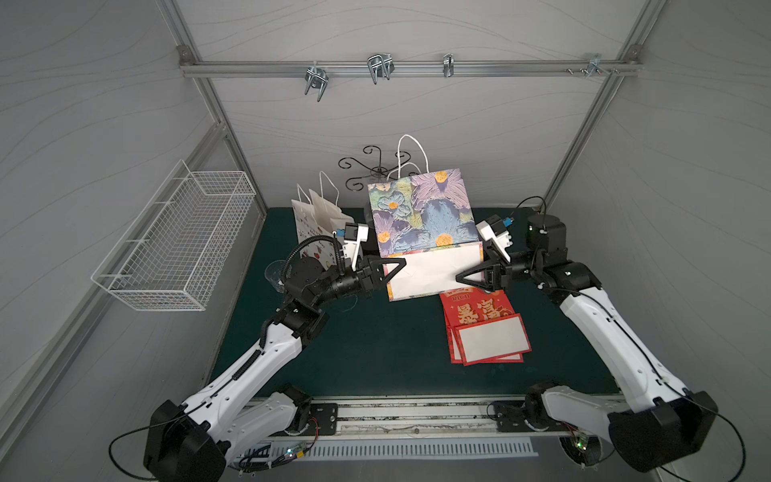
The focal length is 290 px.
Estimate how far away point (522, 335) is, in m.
0.871
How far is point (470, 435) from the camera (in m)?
0.736
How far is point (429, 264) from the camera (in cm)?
61.5
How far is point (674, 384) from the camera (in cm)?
40.4
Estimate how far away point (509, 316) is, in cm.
89.9
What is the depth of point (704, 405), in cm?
38.5
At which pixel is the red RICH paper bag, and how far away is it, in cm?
(453, 338), 87.4 cm
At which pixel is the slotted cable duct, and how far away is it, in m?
(280, 449), 0.712 m
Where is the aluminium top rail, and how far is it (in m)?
(399, 67), 0.801 m
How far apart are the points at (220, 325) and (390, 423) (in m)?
0.627
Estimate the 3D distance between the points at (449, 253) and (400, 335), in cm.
40.1
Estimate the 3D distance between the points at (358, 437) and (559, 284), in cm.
60.0
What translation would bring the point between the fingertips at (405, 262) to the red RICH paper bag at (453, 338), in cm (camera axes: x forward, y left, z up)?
25.5, -15.5, -24.6
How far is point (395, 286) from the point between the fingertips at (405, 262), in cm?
5.6
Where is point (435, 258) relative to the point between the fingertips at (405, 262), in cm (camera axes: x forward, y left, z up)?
-0.7, -6.2, 0.9
